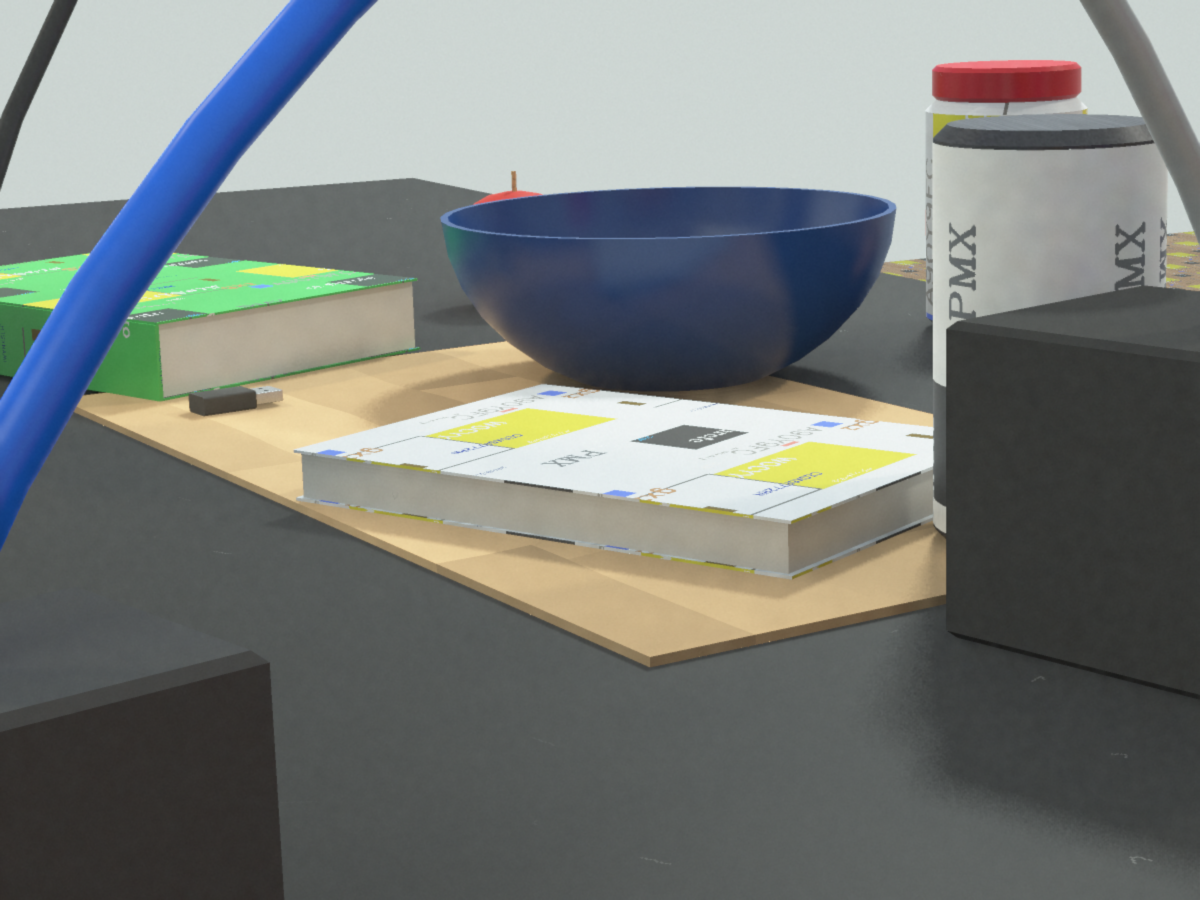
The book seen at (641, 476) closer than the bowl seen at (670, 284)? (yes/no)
yes
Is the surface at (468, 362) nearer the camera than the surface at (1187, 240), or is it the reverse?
surface at (468, 362)
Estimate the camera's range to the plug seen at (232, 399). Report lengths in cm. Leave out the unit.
93.4
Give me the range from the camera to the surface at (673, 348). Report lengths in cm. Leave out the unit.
91.4
